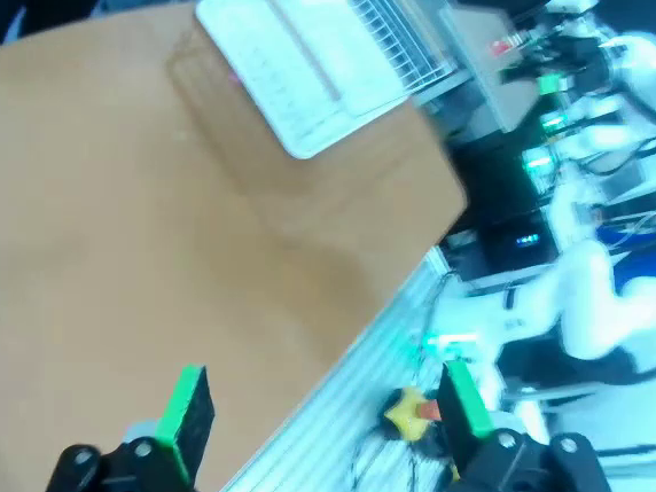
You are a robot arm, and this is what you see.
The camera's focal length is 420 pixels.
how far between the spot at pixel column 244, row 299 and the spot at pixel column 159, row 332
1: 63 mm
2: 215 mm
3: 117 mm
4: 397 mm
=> 3
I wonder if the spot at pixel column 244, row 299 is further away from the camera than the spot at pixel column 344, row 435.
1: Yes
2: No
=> 2
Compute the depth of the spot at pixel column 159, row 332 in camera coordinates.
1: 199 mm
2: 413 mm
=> 2
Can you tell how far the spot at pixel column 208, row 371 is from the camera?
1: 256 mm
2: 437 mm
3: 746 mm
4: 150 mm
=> 2
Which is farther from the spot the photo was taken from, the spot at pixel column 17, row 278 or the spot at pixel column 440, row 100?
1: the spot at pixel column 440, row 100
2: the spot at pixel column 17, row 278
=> 1
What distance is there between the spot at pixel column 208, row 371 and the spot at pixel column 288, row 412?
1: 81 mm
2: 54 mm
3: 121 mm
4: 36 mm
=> 3
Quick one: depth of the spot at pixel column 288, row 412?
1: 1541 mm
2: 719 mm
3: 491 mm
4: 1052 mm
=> 3
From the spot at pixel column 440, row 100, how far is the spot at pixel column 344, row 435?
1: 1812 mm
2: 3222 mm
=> 1
